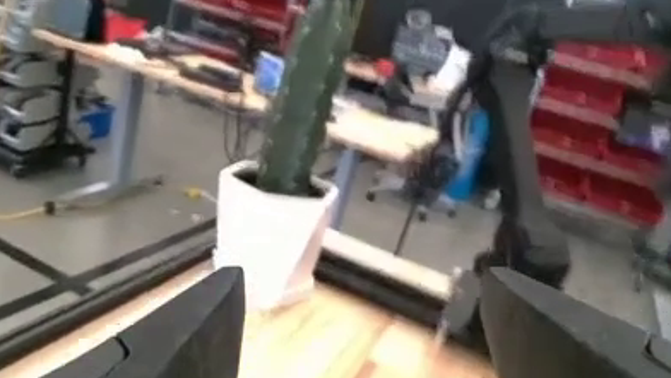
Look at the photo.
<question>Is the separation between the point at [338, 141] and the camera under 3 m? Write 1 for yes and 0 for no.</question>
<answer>1</answer>
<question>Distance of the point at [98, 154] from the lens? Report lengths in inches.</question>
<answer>It's roughly 130.4 in from the lens.</answer>
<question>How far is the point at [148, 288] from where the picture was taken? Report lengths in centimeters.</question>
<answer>I'd say 62.5 cm.</answer>
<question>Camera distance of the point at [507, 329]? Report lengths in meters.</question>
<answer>Estimated at 0.095 m.</answer>
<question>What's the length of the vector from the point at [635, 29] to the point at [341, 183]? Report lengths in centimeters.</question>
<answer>193.4 cm</answer>
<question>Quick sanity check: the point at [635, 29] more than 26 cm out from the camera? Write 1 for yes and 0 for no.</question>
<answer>1</answer>
